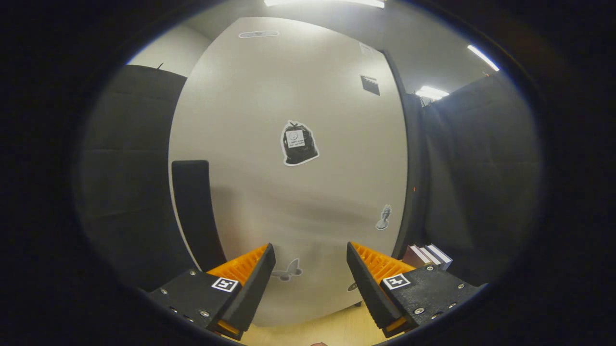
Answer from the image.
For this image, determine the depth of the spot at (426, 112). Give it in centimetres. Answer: 90.6 cm
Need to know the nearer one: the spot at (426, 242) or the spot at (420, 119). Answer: The spot at (426, 242)
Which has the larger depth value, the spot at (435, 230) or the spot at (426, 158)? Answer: The spot at (426, 158)
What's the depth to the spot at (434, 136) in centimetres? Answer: 84.0 cm
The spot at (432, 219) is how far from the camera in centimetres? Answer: 77.8 cm
